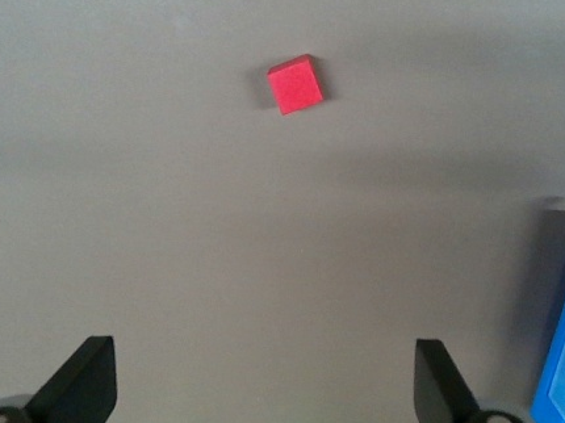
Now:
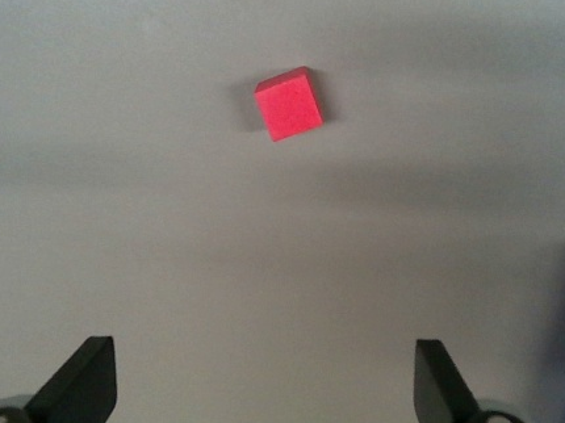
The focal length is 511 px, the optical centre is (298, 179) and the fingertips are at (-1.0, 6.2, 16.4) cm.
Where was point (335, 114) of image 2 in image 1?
[334, 93]
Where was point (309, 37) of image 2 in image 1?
[312, 30]
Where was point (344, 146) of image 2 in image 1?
[342, 120]
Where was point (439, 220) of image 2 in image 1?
[424, 189]
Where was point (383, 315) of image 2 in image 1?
[375, 279]
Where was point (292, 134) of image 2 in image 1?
[297, 110]
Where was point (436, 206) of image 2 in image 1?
[421, 177]
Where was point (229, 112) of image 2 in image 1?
[244, 92]
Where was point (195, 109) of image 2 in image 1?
[216, 90]
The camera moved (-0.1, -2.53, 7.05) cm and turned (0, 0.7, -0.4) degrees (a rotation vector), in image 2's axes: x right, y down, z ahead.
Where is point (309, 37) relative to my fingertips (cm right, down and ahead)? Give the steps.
In image 1: (312, 30)
Lens distortion: small
Without the rotation = (312, 30) rotated by (0, -0.7, 0.4) degrees = (307, 30)
Shift in y = 30 - 37 = -7 px, too small to triangulate
Depth ~ 32.7 cm
Right of the camera = (x - centre x) * depth / focal length = (309 - 298) * 32.7 / 511 = 0.7 cm
Down from the camera = (y - centre y) * depth / focal length = (37 - 179) * 32.7 / 511 = -9.1 cm
Offset = (right, down, depth) - fingertips = (0.7, -9.1, 32.7) - (-1.0, 6.2, 16.4) = (1.7, -15.3, 16.3) cm
Is that point where the fingertips would close? no
